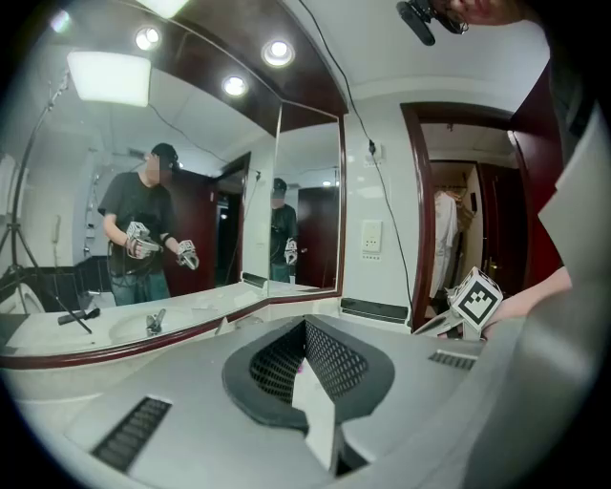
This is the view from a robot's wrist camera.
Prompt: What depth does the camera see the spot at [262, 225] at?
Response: 103.7 centimeters

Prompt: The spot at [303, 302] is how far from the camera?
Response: 65.0 centimeters

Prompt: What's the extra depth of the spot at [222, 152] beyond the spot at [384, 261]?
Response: 73.4 centimeters

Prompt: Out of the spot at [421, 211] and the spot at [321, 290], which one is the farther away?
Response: the spot at [321, 290]

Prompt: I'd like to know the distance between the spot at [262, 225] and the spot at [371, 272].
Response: 79.0 centimeters

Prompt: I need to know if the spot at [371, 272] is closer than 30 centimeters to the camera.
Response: no

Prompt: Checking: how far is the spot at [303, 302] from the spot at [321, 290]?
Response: 12.2 centimeters

